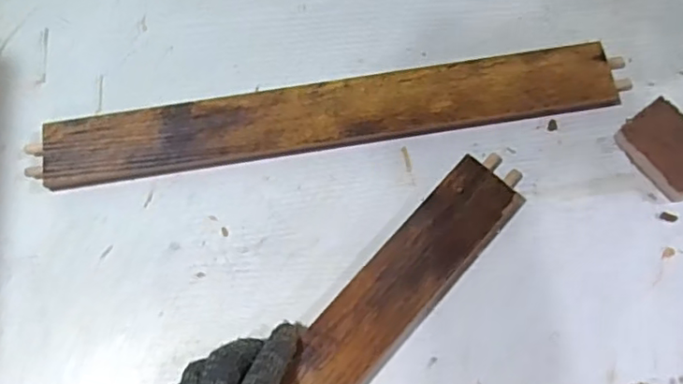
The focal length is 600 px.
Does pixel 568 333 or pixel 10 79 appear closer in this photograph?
pixel 568 333

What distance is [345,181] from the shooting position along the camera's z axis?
1.585 ft

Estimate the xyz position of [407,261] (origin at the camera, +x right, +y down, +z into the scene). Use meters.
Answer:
(0.049, 0.051, 0.446)

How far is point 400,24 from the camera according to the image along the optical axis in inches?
20.81

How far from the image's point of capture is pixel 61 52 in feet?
1.721

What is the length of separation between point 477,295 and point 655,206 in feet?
0.521

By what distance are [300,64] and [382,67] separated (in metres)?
0.070

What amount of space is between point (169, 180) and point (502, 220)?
0.263m

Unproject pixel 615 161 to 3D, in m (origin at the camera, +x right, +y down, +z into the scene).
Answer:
(0.220, -0.024, 0.486)

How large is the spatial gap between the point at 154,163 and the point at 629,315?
15.00 inches

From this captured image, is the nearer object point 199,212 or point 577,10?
point 199,212

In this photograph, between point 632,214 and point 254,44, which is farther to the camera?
point 254,44

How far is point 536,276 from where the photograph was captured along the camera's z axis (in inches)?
18.07

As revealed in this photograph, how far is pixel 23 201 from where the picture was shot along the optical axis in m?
0.478

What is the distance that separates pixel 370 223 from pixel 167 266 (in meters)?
0.160

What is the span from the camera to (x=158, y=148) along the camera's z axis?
0.479 meters

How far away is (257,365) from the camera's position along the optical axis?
1.342 feet

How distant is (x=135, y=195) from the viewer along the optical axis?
0.481 m

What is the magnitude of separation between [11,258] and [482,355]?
36.4cm

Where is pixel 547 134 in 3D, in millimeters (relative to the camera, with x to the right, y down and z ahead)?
(169, -47, 494)

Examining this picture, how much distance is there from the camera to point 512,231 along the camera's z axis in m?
0.468
